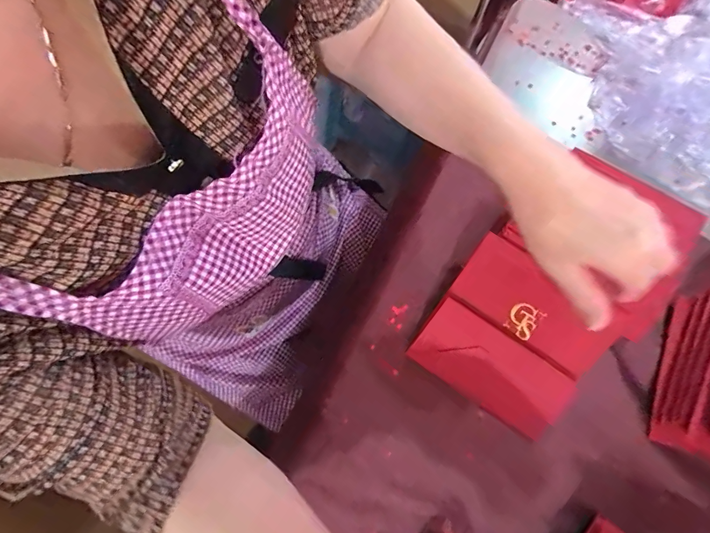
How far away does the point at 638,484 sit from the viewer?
343mm

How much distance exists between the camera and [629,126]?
0.387 metres

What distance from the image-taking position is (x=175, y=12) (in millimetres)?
183

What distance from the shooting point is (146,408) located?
0.270 metres

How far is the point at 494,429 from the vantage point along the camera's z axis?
351mm

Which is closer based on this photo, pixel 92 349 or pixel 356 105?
pixel 92 349

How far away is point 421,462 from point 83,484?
0.848ft

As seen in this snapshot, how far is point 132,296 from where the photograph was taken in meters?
0.218

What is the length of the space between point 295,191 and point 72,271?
0.490ft

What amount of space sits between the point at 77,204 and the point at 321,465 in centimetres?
28.1

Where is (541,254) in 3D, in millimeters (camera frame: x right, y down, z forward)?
(134, -9, 270)

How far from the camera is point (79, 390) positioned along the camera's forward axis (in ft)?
0.756

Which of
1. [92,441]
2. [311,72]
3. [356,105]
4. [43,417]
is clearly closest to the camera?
[43,417]

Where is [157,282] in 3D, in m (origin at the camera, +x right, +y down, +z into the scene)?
(-0.119, 0.010, 0.226)

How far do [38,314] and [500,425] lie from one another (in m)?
0.360

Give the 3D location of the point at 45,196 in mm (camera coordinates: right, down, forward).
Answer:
(-136, -31, 166)

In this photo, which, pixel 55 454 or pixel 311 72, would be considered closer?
pixel 55 454

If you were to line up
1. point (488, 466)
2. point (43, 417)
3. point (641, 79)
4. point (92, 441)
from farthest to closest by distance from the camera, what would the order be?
point (641, 79) > point (488, 466) > point (92, 441) > point (43, 417)

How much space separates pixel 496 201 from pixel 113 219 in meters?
0.323

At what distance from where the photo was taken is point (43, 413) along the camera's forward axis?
0.209 meters

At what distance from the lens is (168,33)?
0.185 meters

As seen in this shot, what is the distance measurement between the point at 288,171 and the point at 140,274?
4.58 inches

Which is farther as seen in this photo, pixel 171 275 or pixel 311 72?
pixel 311 72
